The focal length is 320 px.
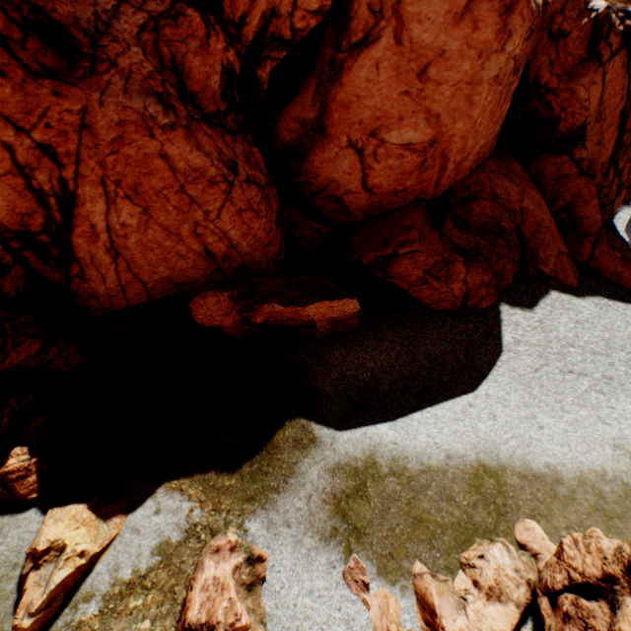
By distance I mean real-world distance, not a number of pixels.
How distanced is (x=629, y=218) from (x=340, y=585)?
124 ft

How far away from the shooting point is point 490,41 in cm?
1355

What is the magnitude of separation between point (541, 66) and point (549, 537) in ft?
72.9

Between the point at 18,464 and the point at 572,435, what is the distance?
54.1 ft

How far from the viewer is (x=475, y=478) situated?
930 centimetres

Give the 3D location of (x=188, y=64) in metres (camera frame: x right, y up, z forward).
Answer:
(-4.60, 9.10, 11.45)

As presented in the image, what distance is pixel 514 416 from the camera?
35.7 ft

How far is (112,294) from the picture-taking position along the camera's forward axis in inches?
485

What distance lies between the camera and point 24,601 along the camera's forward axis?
6582 mm

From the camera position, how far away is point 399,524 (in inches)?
340

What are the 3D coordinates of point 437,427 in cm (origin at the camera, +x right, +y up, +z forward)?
(407, -374, 1055)

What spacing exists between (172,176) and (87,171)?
2.56 metres

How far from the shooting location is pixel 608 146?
21.5 metres

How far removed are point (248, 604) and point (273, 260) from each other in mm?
11626

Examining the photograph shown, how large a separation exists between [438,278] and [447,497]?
8674 mm

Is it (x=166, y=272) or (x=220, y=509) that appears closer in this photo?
(x=220, y=509)

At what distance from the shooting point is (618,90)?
19.2m

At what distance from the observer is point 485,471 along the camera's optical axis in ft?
30.9

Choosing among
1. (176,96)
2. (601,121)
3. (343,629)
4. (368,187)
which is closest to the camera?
(343,629)

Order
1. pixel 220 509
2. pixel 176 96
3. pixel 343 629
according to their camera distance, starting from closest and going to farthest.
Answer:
pixel 343 629
pixel 220 509
pixel 176 96

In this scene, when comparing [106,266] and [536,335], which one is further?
[536,335]

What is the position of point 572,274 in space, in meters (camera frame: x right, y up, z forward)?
(13.65, 2.17, 16.77)
